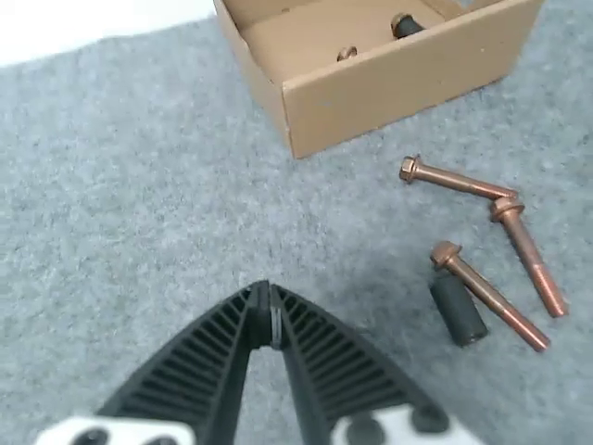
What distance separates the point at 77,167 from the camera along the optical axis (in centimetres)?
33.0

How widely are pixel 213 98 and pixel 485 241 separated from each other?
24.1cm

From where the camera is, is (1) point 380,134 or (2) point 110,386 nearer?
(2) point 110,386

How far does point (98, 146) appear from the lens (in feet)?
1.113

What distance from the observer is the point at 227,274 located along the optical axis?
0.266m

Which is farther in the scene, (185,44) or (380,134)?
(185,44)

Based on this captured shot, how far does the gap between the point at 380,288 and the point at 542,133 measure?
0.551 feet

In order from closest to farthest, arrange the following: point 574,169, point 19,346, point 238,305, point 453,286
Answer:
point 238,305 → point 453,286 → point 19,346 → point 574,169

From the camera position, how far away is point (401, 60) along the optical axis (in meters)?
0.271

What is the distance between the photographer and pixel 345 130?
0.304 meters

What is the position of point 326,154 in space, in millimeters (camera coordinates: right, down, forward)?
(23, -50, 310)

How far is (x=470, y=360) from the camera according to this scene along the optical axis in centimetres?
22.5

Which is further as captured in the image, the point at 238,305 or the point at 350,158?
the point at 350,158

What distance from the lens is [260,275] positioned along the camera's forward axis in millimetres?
263

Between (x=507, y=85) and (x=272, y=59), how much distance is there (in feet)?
0.638

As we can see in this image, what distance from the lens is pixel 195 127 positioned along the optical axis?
34.0 centimetres

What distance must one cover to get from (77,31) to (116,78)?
0.081m

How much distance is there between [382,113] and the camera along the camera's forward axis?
0.306 m

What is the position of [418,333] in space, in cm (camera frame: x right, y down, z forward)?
(6.9, 6.2, 23.5)

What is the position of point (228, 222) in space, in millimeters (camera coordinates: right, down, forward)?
(-46, 0, 288)

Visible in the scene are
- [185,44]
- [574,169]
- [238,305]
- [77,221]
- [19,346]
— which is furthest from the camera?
[185,44]

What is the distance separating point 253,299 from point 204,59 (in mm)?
326
